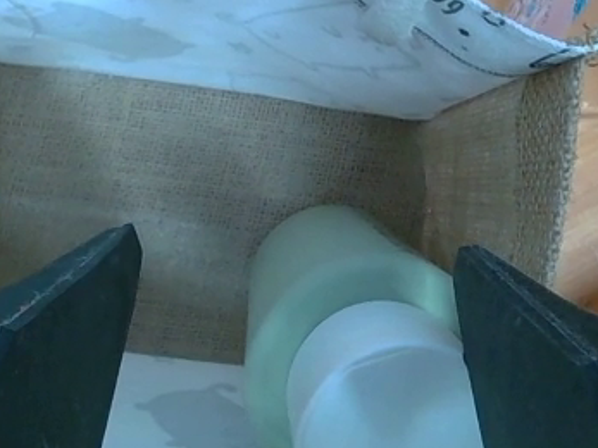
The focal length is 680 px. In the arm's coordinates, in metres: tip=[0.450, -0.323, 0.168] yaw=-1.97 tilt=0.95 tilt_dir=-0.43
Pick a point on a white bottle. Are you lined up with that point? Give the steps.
White bottle: pixel (359, 390)
Spot straight below the gripper: (284, 239)
Offset right in the picture ~ 0.012 m
Offset up in the picture ~ -0.025 m
Picture right, in the arm's axes = (cos(yaw), sin(yaw)) = (cos(-1.97), sin(-1.97)) = (-0.389, -0.921)
Picture up, in the arm's axes = (-sin(yaw), cos(yaw)) = (0.921, -0.389)
Move = offset right * picture right + offset up * picture up = 0.012 * (-0.389, -0.921) + (-0.025) * (0.921, -0.389) = (-0.028, -0.001) m
Target = tip + move = (0.450, -0.323) + (-0.028, -0.001) = (0.422, -0.324) m
Length of the move = sqrt((-0.028)**2 + (-0.001)**2) = 0.028 m
Lined up (within 0.02 m)? 0.028 >= 0.02, so no
